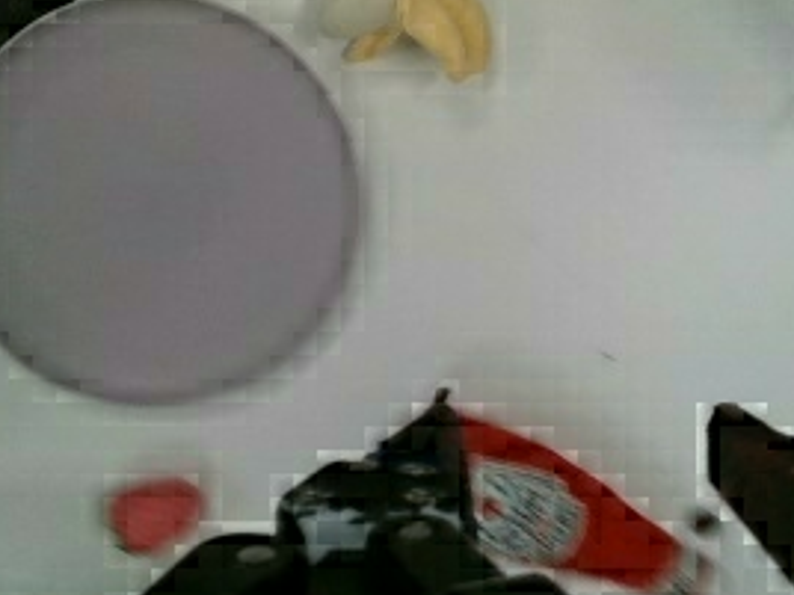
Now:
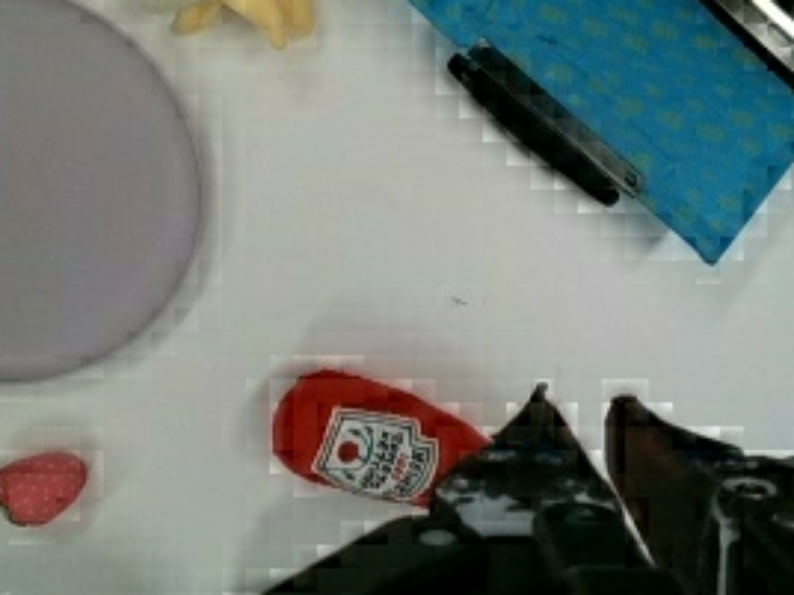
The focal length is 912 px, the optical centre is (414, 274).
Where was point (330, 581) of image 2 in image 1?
on the gripper
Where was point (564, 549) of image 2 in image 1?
on the gripper
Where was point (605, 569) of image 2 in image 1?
on the gripper
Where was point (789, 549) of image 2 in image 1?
on the gripper
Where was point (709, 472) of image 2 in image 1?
on the gripper
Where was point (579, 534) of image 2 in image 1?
on the gripper
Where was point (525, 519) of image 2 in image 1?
on the gripper
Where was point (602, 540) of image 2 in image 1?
on the gripper
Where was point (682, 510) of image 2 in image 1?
on the gripper
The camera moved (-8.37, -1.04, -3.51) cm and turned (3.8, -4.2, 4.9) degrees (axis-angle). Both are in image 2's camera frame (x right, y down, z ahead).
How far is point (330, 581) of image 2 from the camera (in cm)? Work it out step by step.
Match in image 1: it moves with the camera, so can't triangulate
Depth ≈ 9.6 cm
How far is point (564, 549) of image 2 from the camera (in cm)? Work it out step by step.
Match in image 1: it moves with the camera, so can't triangulate
Depth ≈ 10.4 cm
